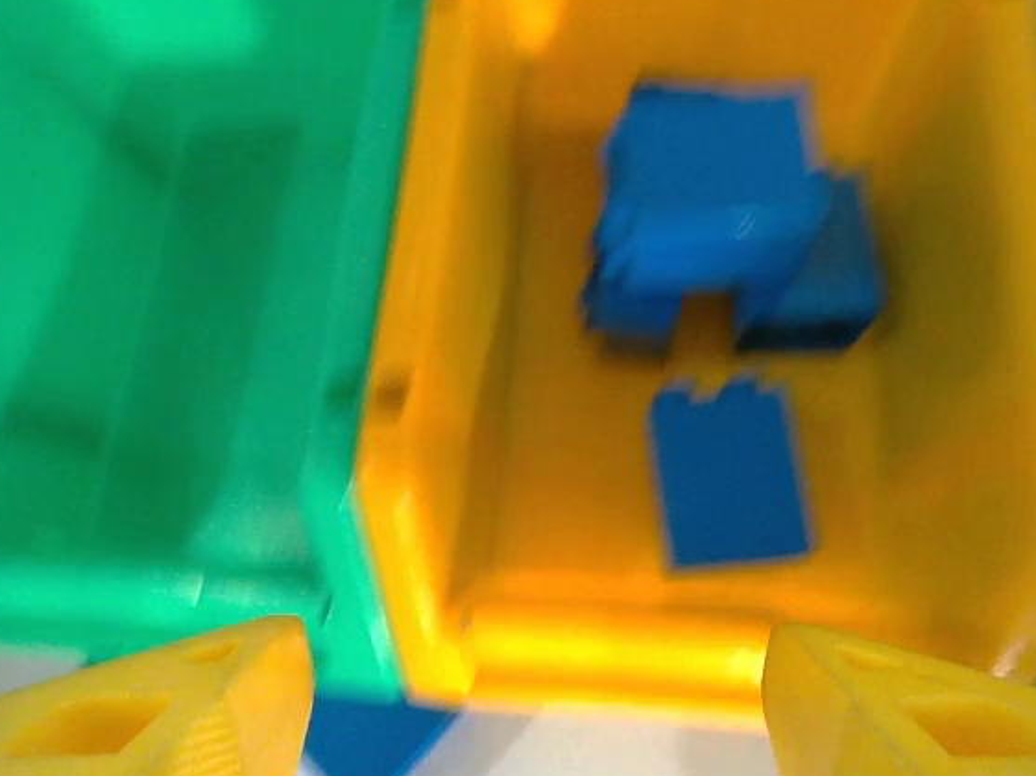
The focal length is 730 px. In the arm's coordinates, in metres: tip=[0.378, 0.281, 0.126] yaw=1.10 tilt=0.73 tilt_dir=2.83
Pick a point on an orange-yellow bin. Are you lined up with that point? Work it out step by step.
Orange-yellow bin: pixel (647, 642)
Where the gripper would land, going straight down: (577, 638)
Error right in the picture ≈ 0.013 m
Error up in the picture ≈ 0.000 m
Picture right, in the arm's axes = (cos(yaw), sin(yaw)) = (cos(1.10), sin(1.10)) = (0.454, 0.891)
Picture up, in the arm's axes = (-sin(yaw), cos(yaw)) = (-0.891, 0.454)
Move = error right × picture right + error up × picture up = 0.013 × (0.454, 0.891) + 0.000 × (-0.891, 0.454) = (0.006, 0.012) m
New position = tip + move = (0.378, 0.281) + (0.006, 0.012) = (0.384, 0.293) m
Distance to move = √(0.006² + 0.012²) = 0.013 m
Lined up (within 0.02 m)? 0.013 < 0.02, so yes
